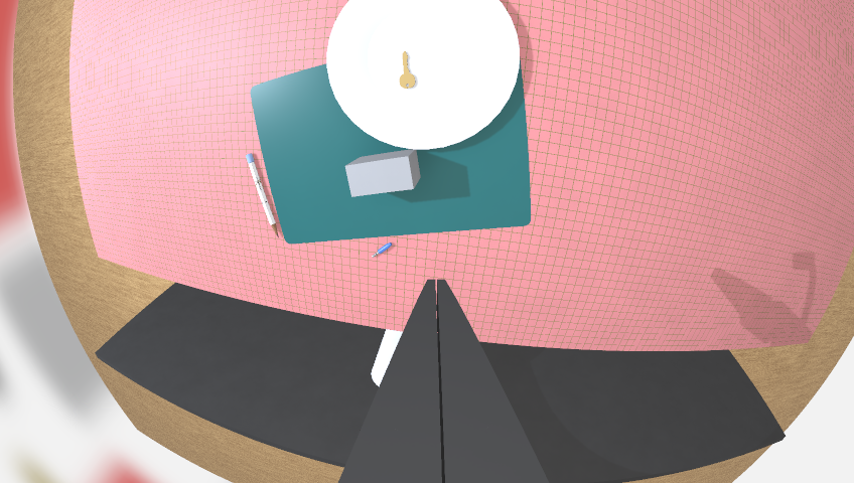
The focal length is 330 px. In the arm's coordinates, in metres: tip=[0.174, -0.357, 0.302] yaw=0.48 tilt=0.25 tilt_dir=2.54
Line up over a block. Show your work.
Block: at (384, 173)
Where the gripper would land: (458, 157)
Error right in the picture ≈ -0.081 m
Error up in the picture ≈ -0.009 m
Picture right, in the arm's axes = (cos(yaw), sin(yaw)) = (cos(0.48), sin(0.48)) = (0.887, 0.462)
Picture up, in the arm's axes = (-sin(yaw), cos(yaw)) = (-0.462, 0.887)
Move = error right * picture right + error up * picture up = -0.081 * (0.887, 0.462) + (-0.009) * (-0.462, 0.887) = (-0.068, -0.045) m
New position = tip + move = (0.174, -0.357) + (-0.068, -0.045) = (0.106, -0.402) m
Length of the move = sqrt((-0.068)^2 + (-0.045)^2) = 0.082 m
Lined up before moving (within 0.02 m)? 0.082 >= 0.02, so no
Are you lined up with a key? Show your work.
Key: at (406, 74)
Where the gripper would land: (458, 157)
Error right in the picture ≈ -0.063 m
Error up in the picture ≈ 0.104 m
Picture right, in the arm's axes = (cos(yaw), sin(yaw)) = (cos(0.48), sin(0.48)) = (0.887, 0.462)
Picture up, in the arm's axes = (-sin(yaw), cos(yaw)) = (-0.462, 0.887)
Move = error right * picture right + error up * picture up = -0.063 * (0.887, 0.462) + 0.104 * (-0.462, 0.887) = (-0.104, 0.063) m
New position = tip + move = (0.174, -0.357) + (-0.104, 0.063) = (0.070, -0.294) m
Length of the move = sqrt((-0.104)^2 + 0.063^2) = 0.122 m
Lined up (within 0.02 m)? 0.122 >= 0.02, so no
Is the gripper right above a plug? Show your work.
Plug: at (383, 249)
Where the gripper would land: (458, 157)
Error right in the picture ≈ -0.102 m
Error up in the picture ≈ -0.128 m
Picture right, in the arm's axes = (cos(yaw), sin(yaw)) = (cos(0.48), sin(0.48)) = (0.887, 0.462)
Picture up, in the arm's axes = (-sin(yaw), cos(yaw)) = (-0.462, 0.887)
Move = error right * picture right + error up * picture up = -0.102 * (0.887, 0.462) + (-0.128) * (-0.462, 0.887) = (-0.031, -0.161) m
New position = tip + move = (0.174, -0.357) + (-0.031, -0.161) = (0.143, -0.518) m
Length of the move = sqrt((-0.031)^2 + (-0.161)^2) = 0.164 m
Lined up (within 0.02 m)? 0.164 >= 0.02, so no
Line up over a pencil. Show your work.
Pencil: at (261, 192)
Where the gripper would land: (458, 157)
Error right in the picture ≈ -0.286 m
Error up in the picture ≈ -0.045 m
Picture right, in the arm's axes = (cos(yaw), sin(yaw)) = (cos(0.48), sin(0.48)) = (0.887, 0.462)
Picture up, in the arm's axes = (-sin(yaw), cos(yaw)) = (-0.462, 0.887)
Move = error right * picture right + error up * picture up = -0.286 * (0.887, 0.462) + (-0.045) * (-0.462, 0.887) = (-0.233, -0.172) m
New position = tip + move = (0.174, -0.357) + (-0.233, -0.172) = (-0.059, -0.529) m
Length of the move = sqrt((-0.233)^2 + (-0.172)^2) = 0.290 m
Lined up before moving (within 0.02 m)? 0.290 >= 0.02, so no
